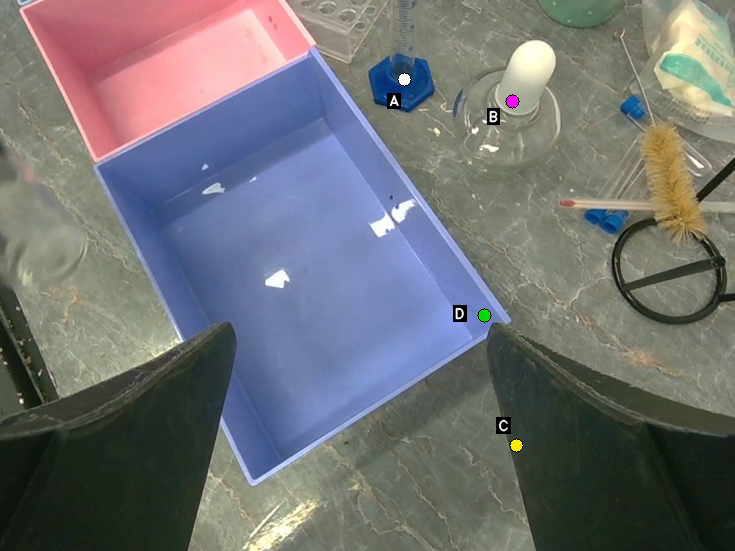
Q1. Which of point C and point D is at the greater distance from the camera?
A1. Point D

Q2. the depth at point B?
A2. 0.290 m

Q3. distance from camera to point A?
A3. 0.366 m

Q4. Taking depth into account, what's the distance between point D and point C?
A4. 0.152 m

